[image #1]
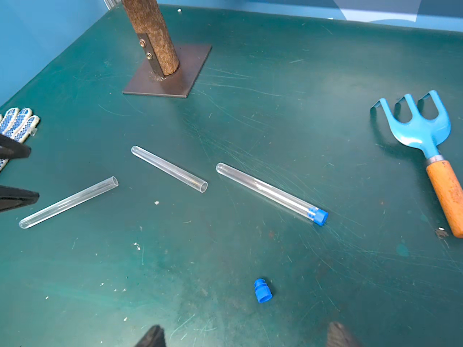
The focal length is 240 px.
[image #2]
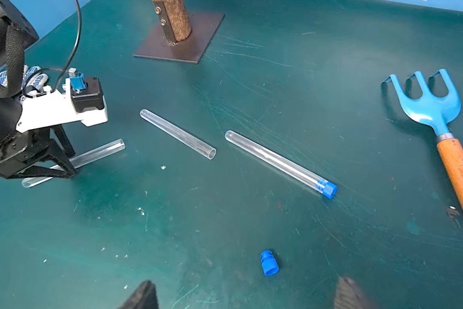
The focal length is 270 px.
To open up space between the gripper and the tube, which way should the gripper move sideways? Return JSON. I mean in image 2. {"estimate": "left"}
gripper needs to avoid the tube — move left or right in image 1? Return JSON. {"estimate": "right"}
